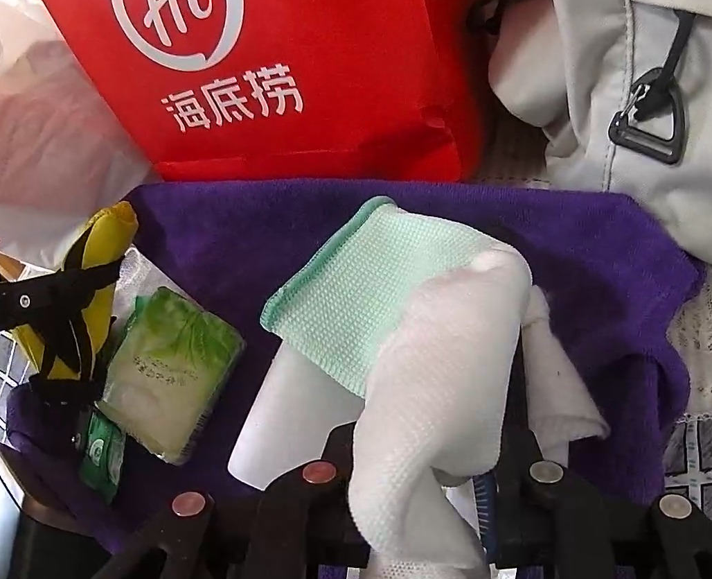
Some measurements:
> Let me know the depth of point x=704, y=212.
Maybe 13.4 centimeters.
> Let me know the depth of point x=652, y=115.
Maybe 12.9 centimeters.
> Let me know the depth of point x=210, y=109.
Maybe 21.0 centimeters.
